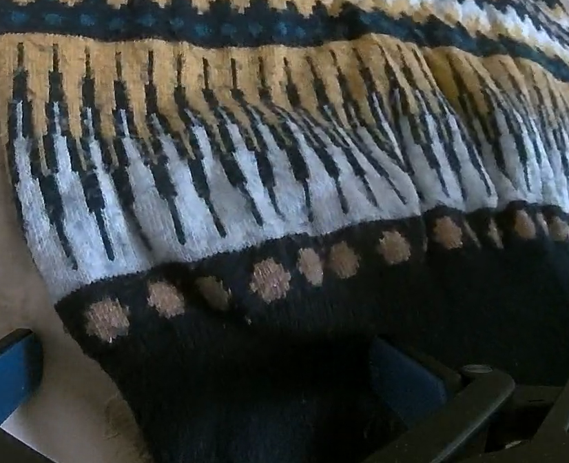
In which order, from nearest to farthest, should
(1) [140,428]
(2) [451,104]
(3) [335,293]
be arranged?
(1) [140,428]
(3) [335,293]
(2) [451,104]

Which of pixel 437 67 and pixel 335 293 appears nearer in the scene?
pixel 335 293

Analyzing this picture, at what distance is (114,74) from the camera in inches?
5.92

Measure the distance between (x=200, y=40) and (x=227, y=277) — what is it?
8.8 cm

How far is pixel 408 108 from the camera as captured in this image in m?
0.185

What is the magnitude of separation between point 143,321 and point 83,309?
0.015 m

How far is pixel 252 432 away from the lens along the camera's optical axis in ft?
0.402

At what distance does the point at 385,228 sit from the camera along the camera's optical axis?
0.157m

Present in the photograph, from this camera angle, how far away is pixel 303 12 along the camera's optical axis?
0.639ft

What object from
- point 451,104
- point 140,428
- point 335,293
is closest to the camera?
point 140,428

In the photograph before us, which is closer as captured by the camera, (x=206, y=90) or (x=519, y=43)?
(x=206, y=90)

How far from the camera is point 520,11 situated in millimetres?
264

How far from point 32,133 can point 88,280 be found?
0.046m

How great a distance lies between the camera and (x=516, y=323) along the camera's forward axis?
0.160 m

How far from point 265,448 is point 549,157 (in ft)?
0.559

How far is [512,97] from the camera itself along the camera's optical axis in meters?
0.211

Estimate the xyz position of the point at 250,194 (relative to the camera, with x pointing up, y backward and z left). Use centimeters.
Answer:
(1.0, -14.6, 1.0)

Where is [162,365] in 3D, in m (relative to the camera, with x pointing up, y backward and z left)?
(-0.032, -0.118, 0.029)

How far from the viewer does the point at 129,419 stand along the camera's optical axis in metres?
0.117

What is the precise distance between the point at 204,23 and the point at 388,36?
0.256 ft

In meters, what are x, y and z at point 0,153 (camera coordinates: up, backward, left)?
(0.022, -0.127, 0.079)

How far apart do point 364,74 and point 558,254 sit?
0.336 feet
